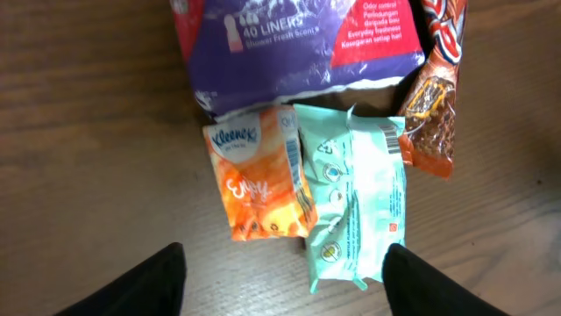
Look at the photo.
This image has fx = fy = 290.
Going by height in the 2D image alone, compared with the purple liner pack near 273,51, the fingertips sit lower.
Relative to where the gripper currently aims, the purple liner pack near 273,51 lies 0.004 meters left and 0.058 meters up.
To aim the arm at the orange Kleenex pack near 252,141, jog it 0.016 meters left and 0.012 meters up.
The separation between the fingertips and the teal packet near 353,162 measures 0.097 meters.
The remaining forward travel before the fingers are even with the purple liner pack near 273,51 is 0.080 meters.
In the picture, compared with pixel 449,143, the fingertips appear lower.
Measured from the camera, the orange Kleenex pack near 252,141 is 0.155 meters away.
